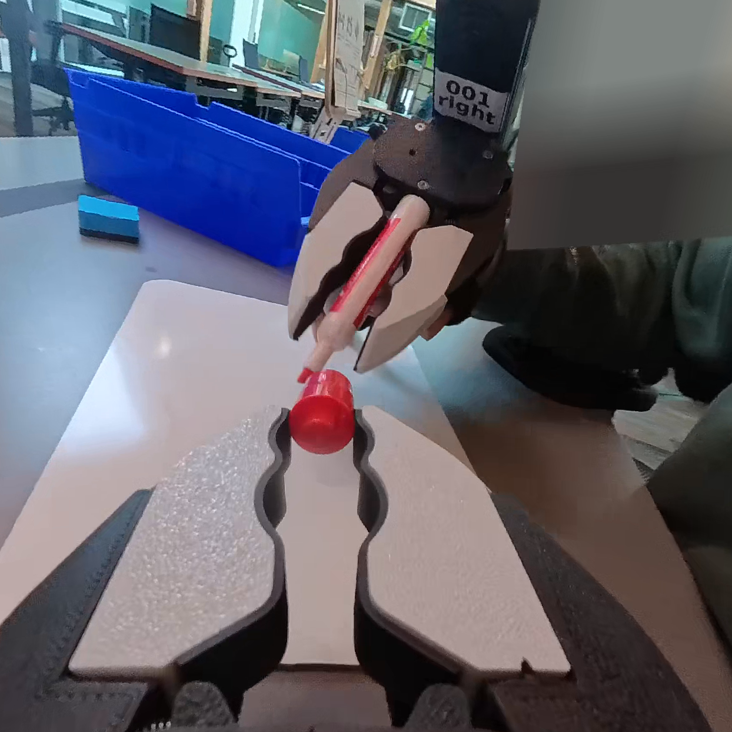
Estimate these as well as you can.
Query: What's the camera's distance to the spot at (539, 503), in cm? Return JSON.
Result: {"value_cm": 29.3}
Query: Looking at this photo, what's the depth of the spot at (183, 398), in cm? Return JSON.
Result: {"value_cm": 26.7}
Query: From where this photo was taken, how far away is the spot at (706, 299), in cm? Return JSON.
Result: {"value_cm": 40.6}
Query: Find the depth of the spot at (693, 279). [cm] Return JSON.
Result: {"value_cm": 41.3}
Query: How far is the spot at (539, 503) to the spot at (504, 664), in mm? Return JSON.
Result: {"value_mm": 253}
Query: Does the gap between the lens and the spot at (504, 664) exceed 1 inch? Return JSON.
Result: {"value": true}
